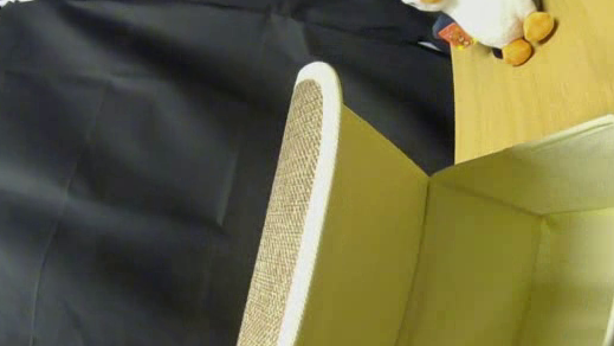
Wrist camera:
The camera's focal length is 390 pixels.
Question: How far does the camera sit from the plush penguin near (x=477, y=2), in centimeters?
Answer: 43.1 cm.

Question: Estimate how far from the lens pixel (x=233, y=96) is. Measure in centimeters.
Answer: 93.1 cm.

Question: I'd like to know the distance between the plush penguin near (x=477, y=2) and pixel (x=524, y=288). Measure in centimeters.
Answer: 39.5 cm.

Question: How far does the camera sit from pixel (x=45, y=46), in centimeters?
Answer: 91.3 cm.

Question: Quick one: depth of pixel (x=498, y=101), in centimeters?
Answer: 52.8 cm.

